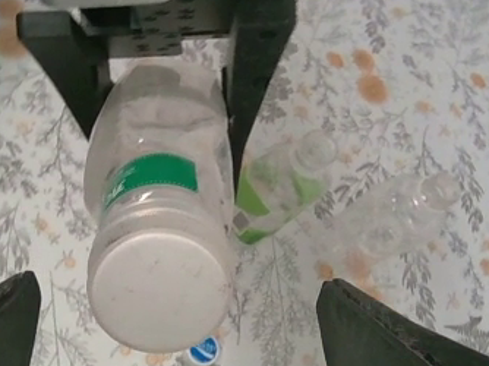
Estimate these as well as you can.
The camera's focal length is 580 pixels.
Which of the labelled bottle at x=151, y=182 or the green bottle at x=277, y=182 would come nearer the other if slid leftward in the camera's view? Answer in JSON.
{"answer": "the green bottle"}
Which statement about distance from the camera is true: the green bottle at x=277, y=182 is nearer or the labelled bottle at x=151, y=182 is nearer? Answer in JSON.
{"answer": "the labelled bottle is nearer"}
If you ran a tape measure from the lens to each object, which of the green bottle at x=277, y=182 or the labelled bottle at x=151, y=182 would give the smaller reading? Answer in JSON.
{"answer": "the labelled bottle"}
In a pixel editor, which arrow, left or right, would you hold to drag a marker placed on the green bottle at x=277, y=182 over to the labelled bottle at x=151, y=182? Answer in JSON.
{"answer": "left"}
